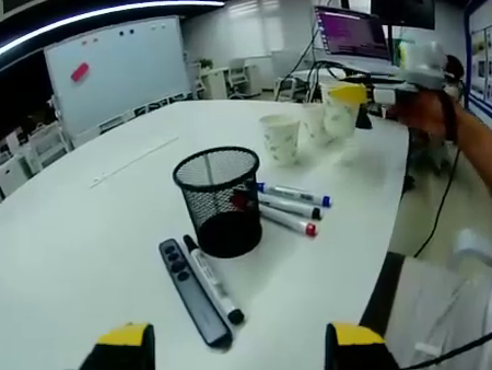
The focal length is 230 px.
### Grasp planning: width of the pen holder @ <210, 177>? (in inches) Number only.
2.8

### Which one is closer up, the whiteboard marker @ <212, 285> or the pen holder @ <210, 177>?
whiteboard marker

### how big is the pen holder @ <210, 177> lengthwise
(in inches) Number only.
4.9

